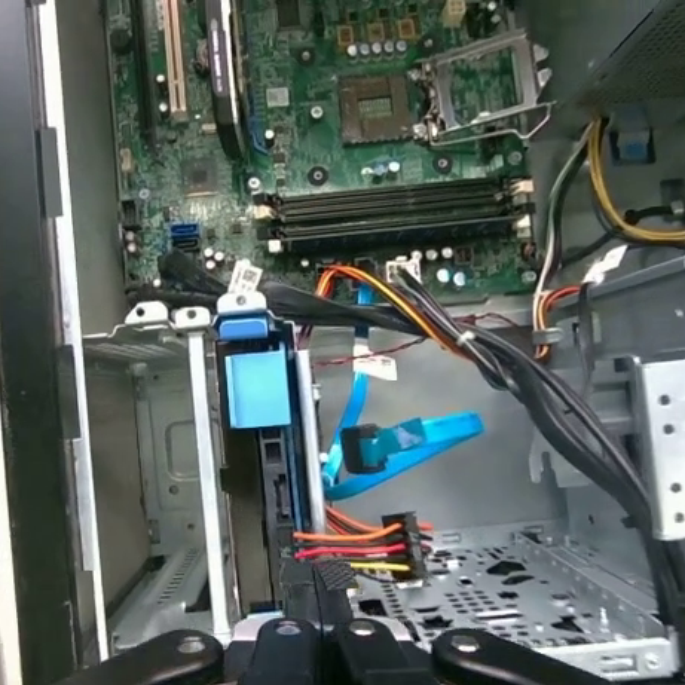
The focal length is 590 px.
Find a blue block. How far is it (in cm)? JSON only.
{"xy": [257, 379], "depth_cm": 20.8}
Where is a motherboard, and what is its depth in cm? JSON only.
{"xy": [297, 134], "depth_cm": 35.5}
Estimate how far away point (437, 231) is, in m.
0.328
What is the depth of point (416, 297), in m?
0.302
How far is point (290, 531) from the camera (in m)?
0.209
